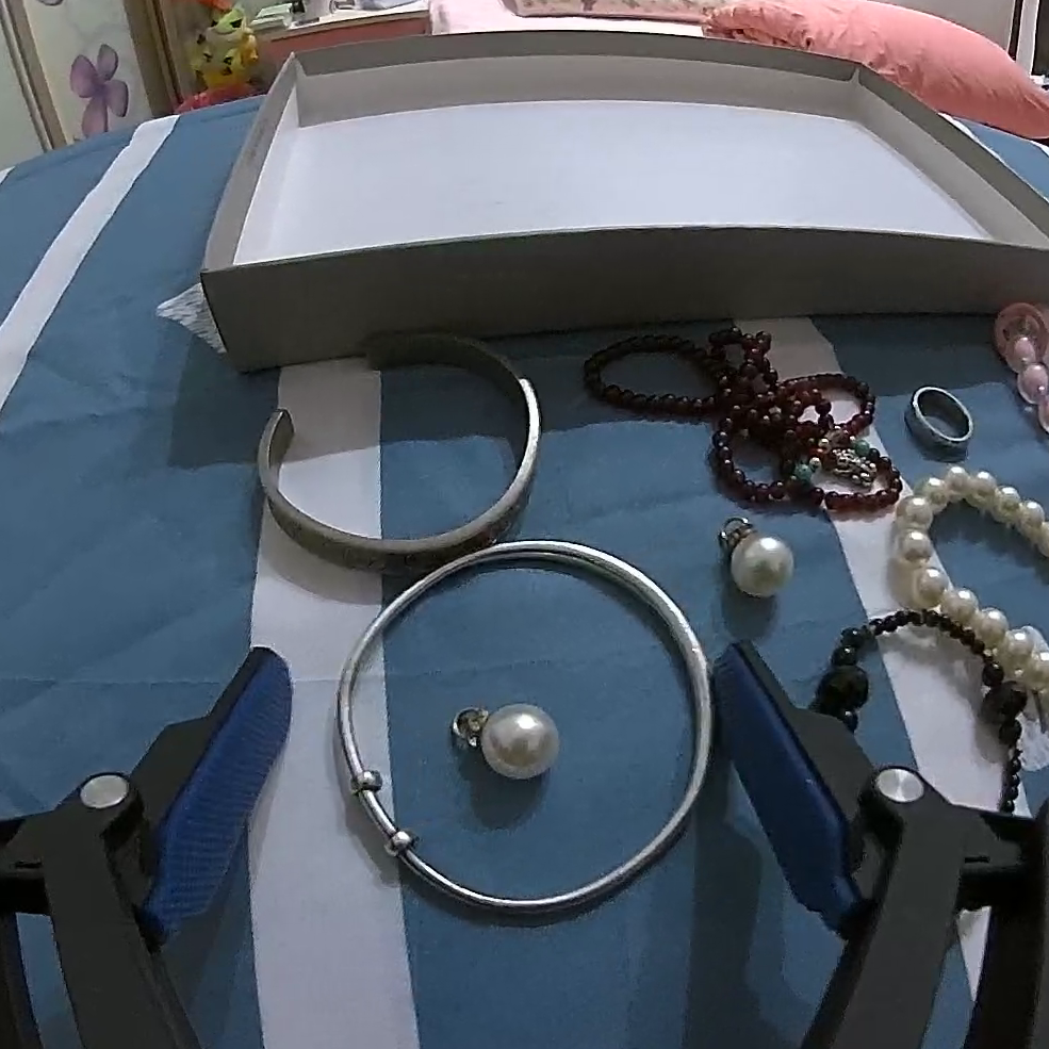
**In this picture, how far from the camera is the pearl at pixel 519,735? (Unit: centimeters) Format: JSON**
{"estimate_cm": 10.4}

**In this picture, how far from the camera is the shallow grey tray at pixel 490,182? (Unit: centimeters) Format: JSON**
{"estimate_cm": 23.0}

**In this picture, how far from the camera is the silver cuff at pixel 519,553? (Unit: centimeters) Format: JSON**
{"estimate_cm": 13.4}

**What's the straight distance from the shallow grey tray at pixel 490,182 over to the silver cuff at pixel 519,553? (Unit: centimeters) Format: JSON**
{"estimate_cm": 15.9}

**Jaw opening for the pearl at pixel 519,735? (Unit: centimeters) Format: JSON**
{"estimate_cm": 1.3}

